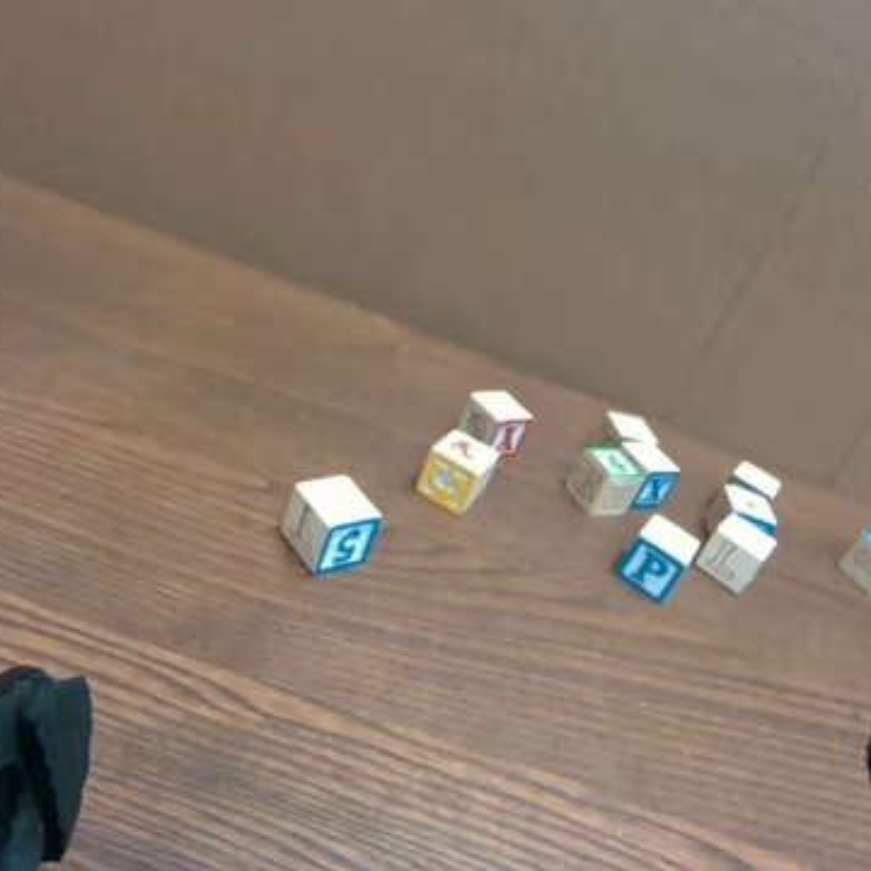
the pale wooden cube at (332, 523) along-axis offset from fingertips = 8.6 in
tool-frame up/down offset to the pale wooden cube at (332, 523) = 4.4 in down
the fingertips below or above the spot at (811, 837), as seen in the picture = above
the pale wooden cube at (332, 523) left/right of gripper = left
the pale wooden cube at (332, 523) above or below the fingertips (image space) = above
